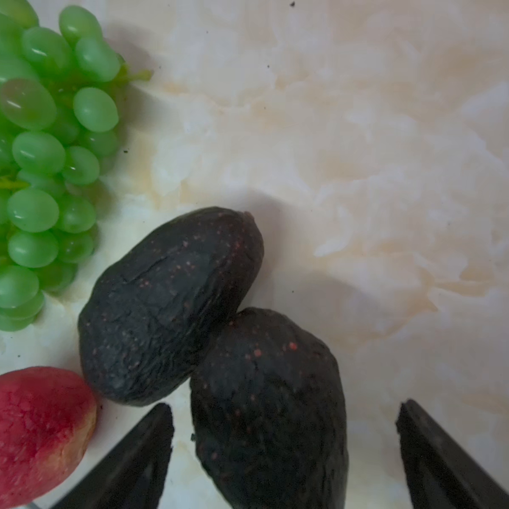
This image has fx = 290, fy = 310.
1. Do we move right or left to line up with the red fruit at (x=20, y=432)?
left
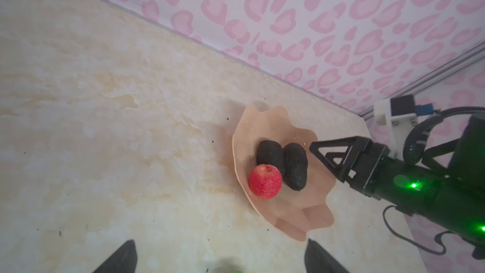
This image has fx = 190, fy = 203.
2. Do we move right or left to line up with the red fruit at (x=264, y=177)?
right
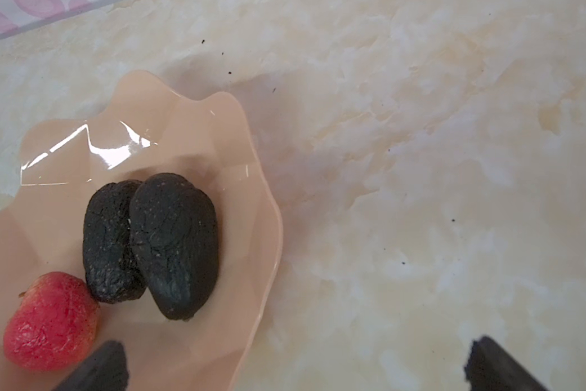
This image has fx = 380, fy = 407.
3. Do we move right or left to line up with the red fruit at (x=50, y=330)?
left
